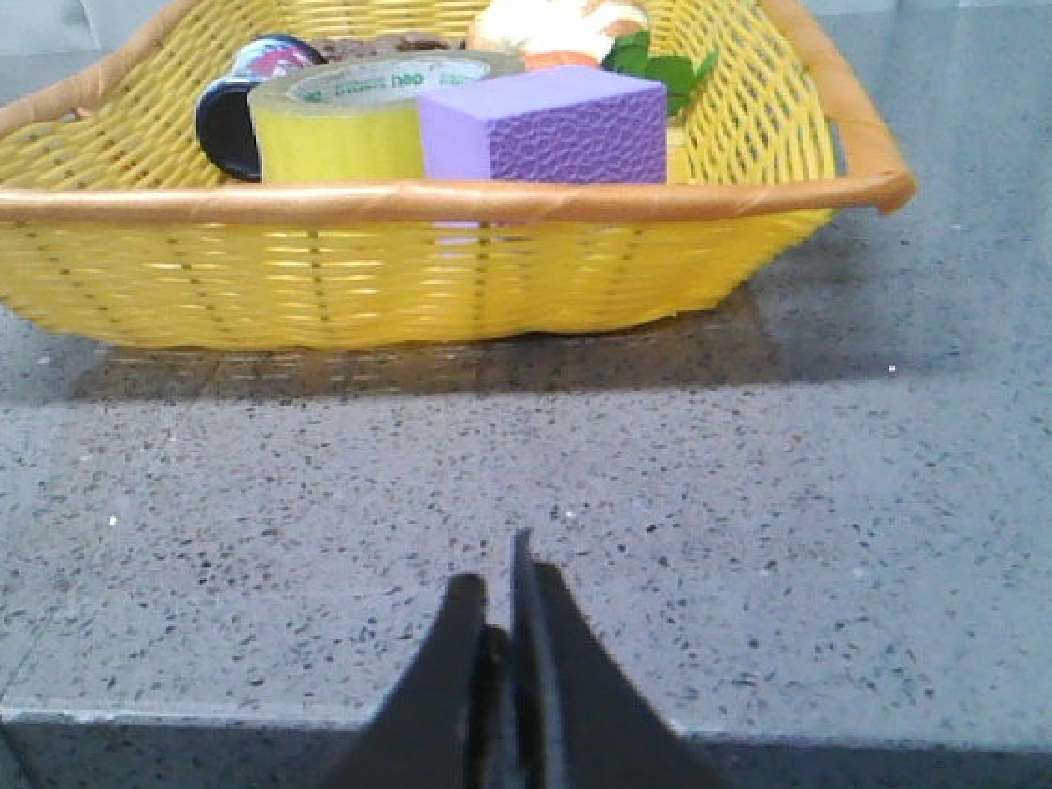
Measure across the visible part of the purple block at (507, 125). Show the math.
Physical span ≈ 8.0 cm
Opposite edges: (421, 125), (666, 125)
Apparent span = 666 - 421 = 245 px
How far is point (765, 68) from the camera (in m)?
0.35
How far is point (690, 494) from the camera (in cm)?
23.1
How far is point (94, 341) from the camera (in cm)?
31.8
